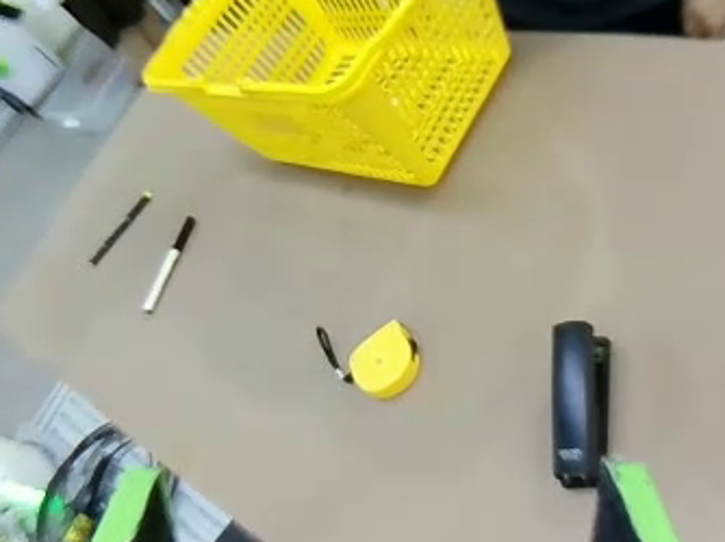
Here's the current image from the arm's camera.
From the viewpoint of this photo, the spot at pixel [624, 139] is 0.683 m away.
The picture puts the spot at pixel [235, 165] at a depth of 1.002 m.
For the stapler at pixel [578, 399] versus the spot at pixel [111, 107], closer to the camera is the stapler at pixel [578, 399].
